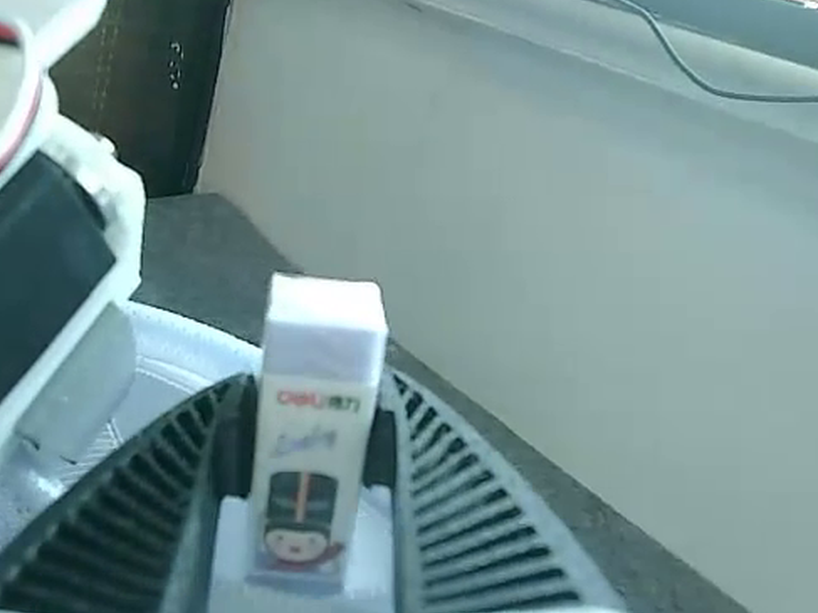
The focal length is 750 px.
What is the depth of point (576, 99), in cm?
43.8
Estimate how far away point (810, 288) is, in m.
0.366
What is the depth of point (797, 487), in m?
0.384
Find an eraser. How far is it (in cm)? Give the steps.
Position in the image: (316, 459)
Opposite edges: (257, 429), (366, 439)
Span in the image = sqrt((366 - 257)^2 + (439 - 429)^2) = 109 px
Physical span: about 1.6 cm
Depth = focal length * physical span / span in the image = 750 * 1.6 / 109 = 11.0 cm
